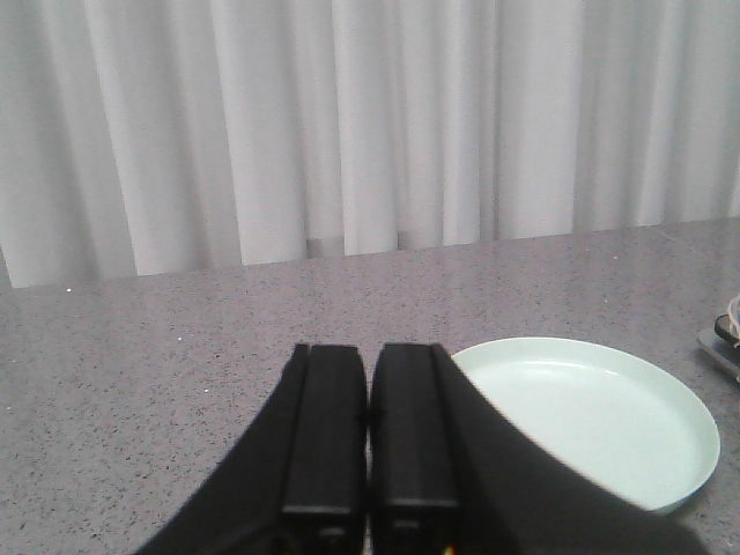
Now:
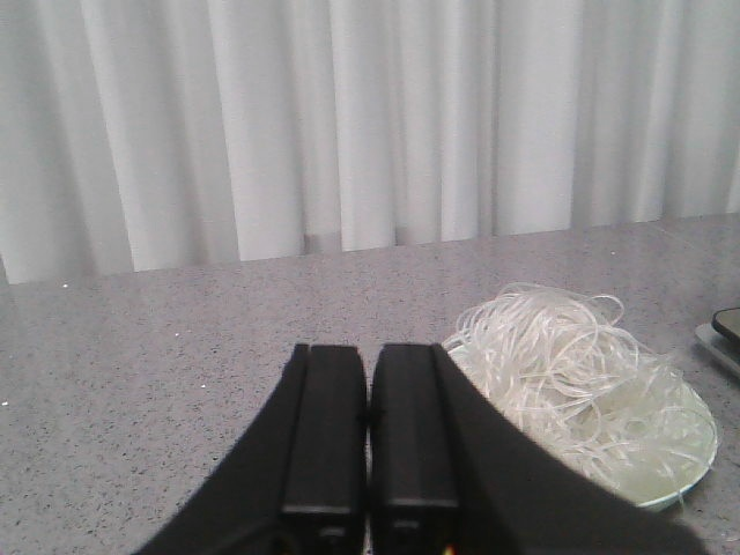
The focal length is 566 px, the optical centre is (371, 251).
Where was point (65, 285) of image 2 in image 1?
[68, 289]
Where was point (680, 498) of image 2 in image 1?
[683, 504]
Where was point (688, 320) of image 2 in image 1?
[690, 325]
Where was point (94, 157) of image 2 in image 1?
[98, 162]
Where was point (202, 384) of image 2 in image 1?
[206, 388]
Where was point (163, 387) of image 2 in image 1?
[166, 392]
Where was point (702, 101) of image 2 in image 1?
[704, 105]
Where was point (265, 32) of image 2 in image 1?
[268, 38]
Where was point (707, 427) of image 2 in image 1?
[709, 432]
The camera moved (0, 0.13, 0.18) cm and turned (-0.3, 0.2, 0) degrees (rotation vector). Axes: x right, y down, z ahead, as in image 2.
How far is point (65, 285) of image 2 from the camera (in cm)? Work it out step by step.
Match in image 1: (68, 289)
Lens distortion: small
Without the rotation = (68, 289) rotated by (0.3, -0.2, 0) degrees = (66, 286)
Shift in x = 66 - 65 = 1 px, too small to triangulate
Depth by eye ≈ 69.2 cm
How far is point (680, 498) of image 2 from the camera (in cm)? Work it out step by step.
Match in image 1: (683, 504)
Lens distortion: small
Without the rotation = (683, 504) rotated by (0.3, -0.2, 0) degrees = (680, 500)
Shift in y = 500 - 498 = 2 px, too small to triangulate
Depth by eye ≈ 31.9 cm
